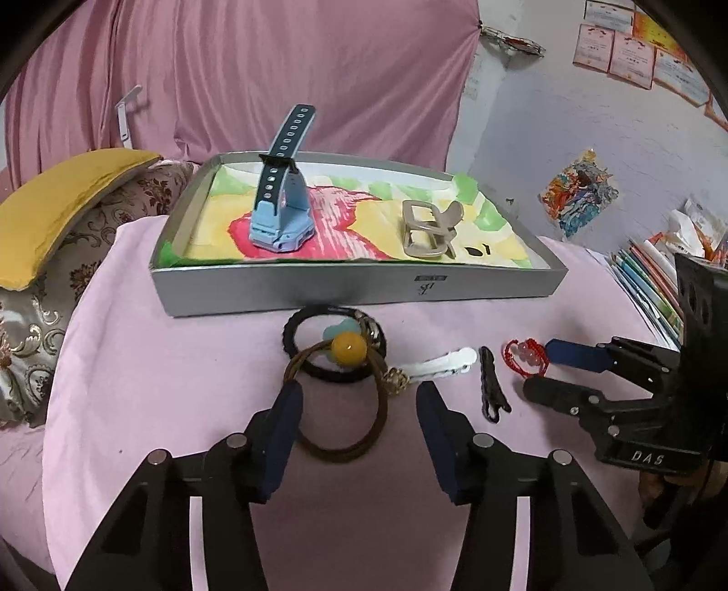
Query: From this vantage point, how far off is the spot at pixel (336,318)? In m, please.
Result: Roughly 0.168 m from the viewpoint.
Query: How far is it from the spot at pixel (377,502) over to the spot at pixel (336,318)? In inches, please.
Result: Around 4.2 in.
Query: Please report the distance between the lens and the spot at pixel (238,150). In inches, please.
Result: 39.1 in or so.
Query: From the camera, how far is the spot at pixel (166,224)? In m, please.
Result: Close to 0.143 m.
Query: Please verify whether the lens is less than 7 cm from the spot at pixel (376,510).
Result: no
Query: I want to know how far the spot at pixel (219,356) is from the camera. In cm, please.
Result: Close to 13.5 cm.
